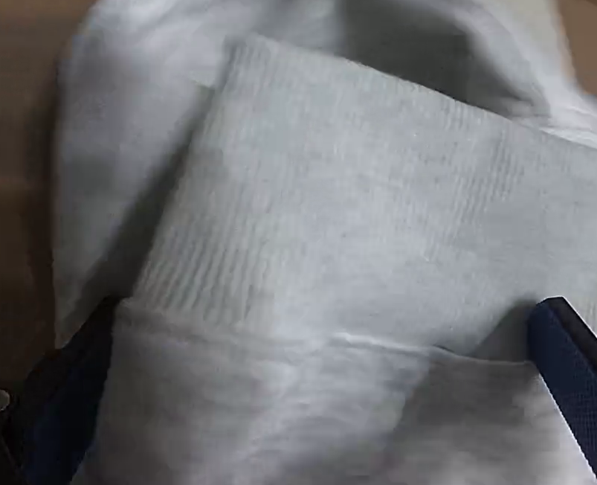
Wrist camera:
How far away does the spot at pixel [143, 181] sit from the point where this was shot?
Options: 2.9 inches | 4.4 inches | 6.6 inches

4.4 inches

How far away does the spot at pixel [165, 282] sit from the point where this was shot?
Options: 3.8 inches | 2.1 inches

3.8 inches

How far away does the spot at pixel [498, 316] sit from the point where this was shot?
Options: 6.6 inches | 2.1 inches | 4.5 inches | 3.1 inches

4.5 inches

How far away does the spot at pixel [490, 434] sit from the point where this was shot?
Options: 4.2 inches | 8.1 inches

4.2 inches

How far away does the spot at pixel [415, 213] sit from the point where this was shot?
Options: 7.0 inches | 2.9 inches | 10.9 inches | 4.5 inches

4.5 inches

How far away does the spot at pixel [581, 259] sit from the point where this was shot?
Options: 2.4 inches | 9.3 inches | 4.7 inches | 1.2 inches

4.7 inches

